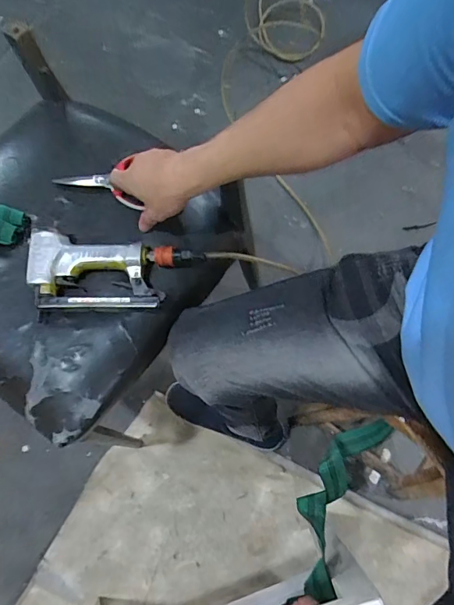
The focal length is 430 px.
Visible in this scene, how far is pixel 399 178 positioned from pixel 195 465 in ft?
2.935

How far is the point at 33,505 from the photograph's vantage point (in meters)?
1.011

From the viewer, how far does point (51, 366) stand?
616mm

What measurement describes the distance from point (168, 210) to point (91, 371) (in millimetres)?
252

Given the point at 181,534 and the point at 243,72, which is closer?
the point at 181,534

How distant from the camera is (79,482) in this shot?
1.008m

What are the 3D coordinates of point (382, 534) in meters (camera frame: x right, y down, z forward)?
(0.337, 0.502, 0.939)

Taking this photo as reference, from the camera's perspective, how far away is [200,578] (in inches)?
36.82

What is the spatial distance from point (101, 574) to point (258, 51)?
1344mm

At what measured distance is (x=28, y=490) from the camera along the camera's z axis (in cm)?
102.0

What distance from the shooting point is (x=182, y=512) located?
0.976 metres

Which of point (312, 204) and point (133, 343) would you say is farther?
point (312, 204)

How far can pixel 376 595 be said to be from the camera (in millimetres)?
388

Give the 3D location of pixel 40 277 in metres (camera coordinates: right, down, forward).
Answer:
(-0.268, -0.035, 0.624)

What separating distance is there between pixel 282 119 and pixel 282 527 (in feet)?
2.845

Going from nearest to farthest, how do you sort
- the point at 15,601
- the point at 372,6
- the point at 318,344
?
the point at 318,344, the point at 15,601, the point at 372,6

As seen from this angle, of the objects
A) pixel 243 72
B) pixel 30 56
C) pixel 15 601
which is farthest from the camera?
pixel 243 72

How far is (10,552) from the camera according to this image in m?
0.992

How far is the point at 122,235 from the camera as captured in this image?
2.233 feet

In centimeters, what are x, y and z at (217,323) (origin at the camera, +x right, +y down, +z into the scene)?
(-1.2, 2.6, 55.6)

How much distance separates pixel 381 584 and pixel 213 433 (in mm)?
472

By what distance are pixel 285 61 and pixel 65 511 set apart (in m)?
1.321
